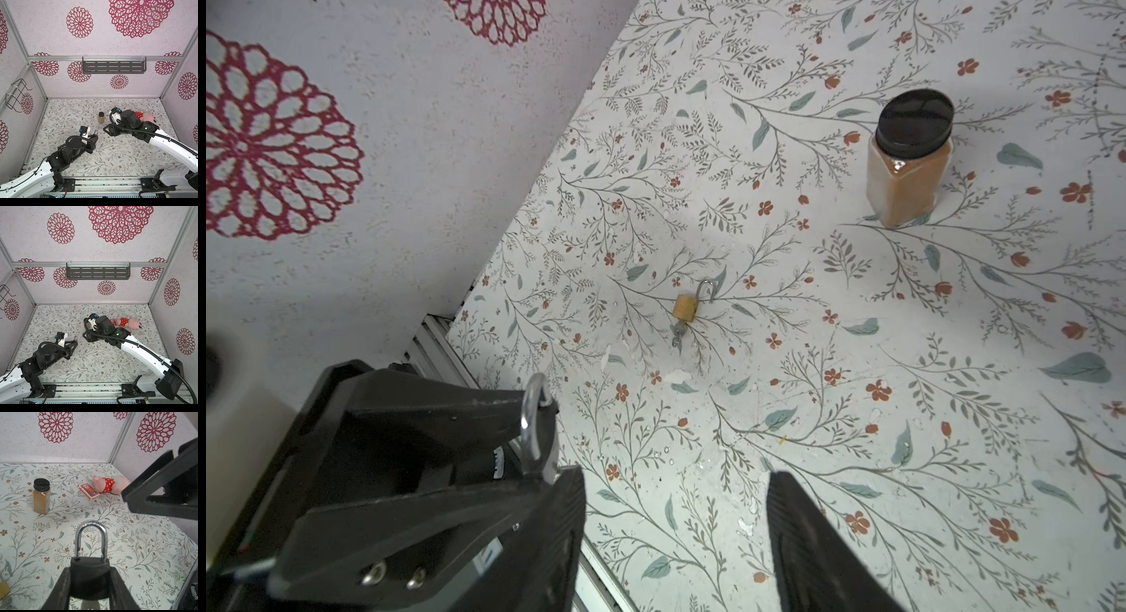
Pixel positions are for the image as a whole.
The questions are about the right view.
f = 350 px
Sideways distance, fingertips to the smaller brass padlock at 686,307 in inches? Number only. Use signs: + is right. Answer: 0.5
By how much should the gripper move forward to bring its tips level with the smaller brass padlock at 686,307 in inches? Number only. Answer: 10.6
